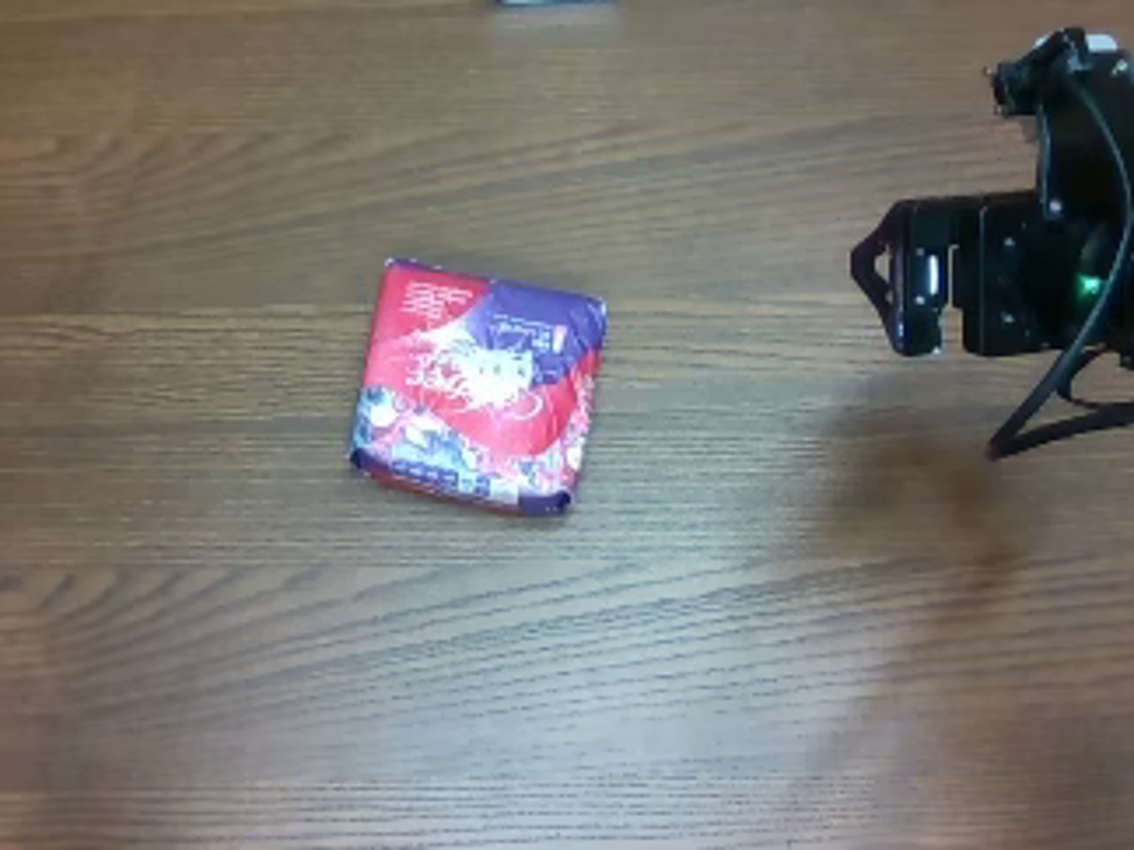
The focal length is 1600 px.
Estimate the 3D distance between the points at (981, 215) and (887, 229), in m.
0.044
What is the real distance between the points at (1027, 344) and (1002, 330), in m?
0.014
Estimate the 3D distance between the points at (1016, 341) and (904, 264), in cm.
5.6
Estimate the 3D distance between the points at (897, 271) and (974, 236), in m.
0.036
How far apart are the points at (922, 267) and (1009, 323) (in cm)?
4.2
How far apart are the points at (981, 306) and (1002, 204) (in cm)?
4.3
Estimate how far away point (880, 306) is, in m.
0.713
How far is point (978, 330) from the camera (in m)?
0.661
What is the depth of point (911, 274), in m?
0.671
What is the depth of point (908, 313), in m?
0.673
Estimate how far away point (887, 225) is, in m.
0.685
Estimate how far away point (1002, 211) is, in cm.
65.8
